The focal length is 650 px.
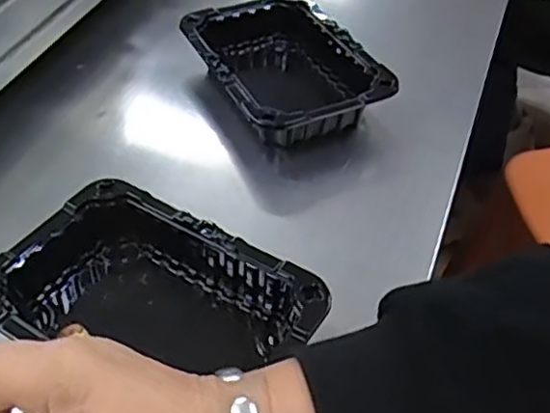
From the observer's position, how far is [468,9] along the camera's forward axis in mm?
648

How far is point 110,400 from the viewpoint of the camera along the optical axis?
0.753 feet

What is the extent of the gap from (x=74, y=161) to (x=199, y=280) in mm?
175

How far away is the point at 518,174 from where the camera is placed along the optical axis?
0.781 meters

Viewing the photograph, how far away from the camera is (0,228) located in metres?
0.480

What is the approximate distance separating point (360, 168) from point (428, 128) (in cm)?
7.4

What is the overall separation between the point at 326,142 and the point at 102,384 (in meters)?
0.335

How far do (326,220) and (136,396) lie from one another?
27.3 centimetres

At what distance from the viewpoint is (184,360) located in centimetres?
39.8

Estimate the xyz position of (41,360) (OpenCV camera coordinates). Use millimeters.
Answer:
(-85, 56, 237)

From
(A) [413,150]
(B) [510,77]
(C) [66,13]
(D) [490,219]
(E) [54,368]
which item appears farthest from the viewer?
(D) [490,219]

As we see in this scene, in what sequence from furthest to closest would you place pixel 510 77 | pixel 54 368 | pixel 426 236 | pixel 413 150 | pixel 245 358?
pixel 510 77, pixel 413 150, pixel 426 236, pixel 245 358, pixel 54 368

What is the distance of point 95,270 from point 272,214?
0.132m

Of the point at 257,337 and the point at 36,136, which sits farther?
the point at 36,136

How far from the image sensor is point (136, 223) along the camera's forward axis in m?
0.439

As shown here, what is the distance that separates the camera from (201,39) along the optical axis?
56.7 cm

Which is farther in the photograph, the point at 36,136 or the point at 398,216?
the point at 36,136

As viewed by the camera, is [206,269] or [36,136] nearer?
[206,269]

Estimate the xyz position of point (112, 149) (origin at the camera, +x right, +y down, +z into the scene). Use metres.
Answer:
(-0.133, -0.047, 0.533)

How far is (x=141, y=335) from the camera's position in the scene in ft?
1.321

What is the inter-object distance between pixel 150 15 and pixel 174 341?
41.4 cm

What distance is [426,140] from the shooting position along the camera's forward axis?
540mm

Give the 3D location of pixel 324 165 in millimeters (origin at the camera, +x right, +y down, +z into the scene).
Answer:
(39, -33, 520)
